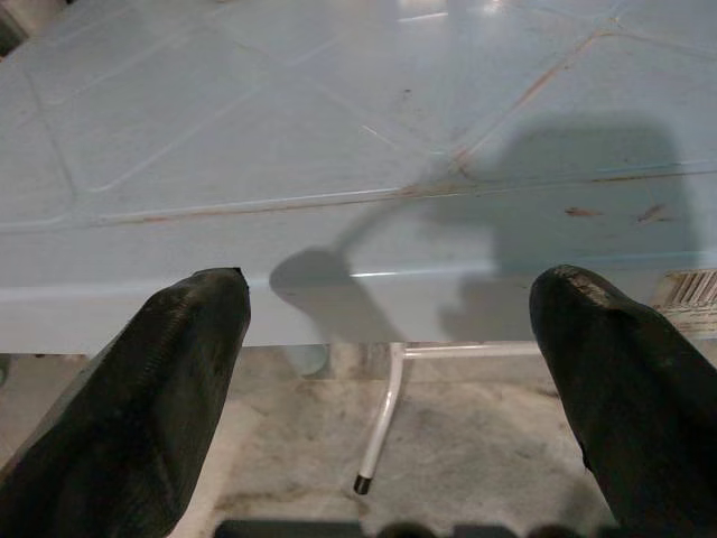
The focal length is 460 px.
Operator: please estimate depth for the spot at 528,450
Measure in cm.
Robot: 76.4
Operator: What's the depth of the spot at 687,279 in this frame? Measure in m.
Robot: 0.116
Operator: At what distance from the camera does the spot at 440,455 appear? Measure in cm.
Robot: 78.4
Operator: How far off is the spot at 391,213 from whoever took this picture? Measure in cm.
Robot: 14.0
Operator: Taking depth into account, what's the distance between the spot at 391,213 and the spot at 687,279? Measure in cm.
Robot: 8.1
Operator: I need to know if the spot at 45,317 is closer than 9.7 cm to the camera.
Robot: No
